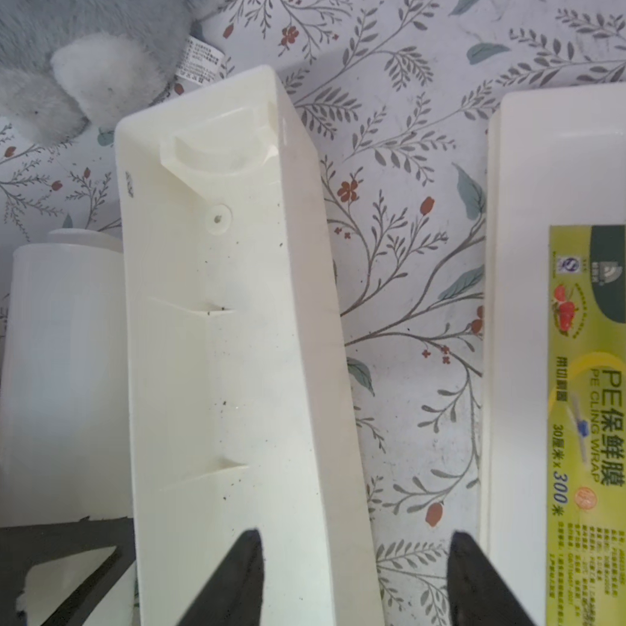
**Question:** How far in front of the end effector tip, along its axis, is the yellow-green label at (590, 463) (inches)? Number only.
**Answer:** 2.3

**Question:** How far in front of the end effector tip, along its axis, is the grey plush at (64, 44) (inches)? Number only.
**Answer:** 8.4

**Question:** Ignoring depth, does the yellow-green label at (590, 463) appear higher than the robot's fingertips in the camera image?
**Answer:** yes

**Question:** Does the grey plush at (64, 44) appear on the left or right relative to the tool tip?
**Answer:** left

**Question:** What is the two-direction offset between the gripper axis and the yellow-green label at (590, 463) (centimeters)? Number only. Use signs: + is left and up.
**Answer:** -9.3, -2.9

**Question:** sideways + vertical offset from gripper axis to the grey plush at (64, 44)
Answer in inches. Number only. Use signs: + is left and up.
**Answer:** 6.7, 4.7

